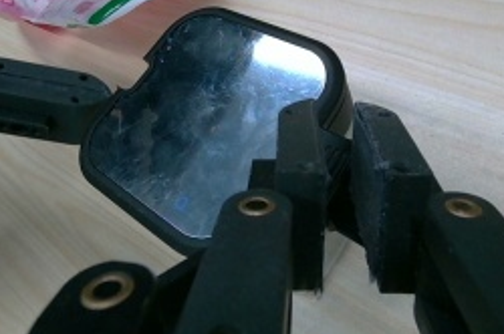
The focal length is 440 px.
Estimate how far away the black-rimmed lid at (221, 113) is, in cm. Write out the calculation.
Real span ≈ 7.2 cm
Endpoints: (125, 210), (301, 35)
Span in pixels = √((301 − 125)² + (210 − 35)²) = 248 px
Distance = focal length × real span ÷ span in pixels = 440 × 7.2 ÷ 248 = 12.8 cm
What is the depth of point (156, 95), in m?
0.135
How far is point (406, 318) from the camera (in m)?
0.168
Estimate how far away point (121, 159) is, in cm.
13.5
